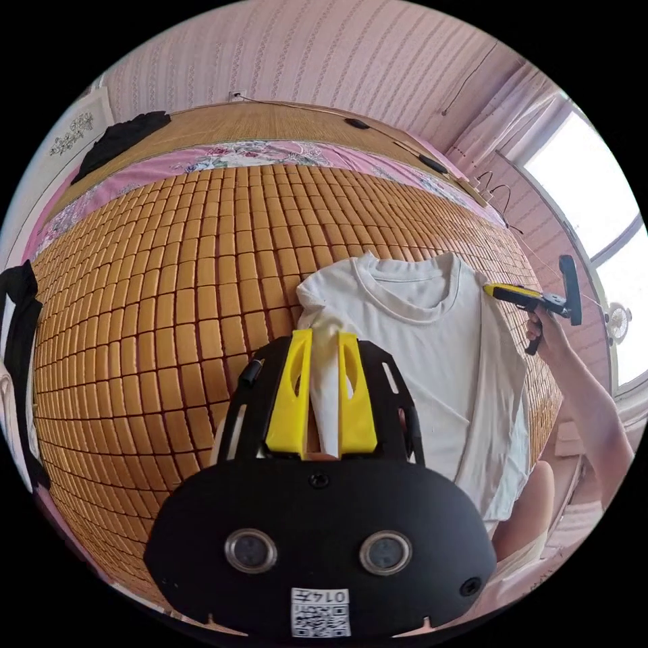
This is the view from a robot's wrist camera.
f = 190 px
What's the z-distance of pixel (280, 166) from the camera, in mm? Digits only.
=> 291
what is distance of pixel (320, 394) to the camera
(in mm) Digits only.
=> 171
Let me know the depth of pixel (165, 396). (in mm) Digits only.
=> 134
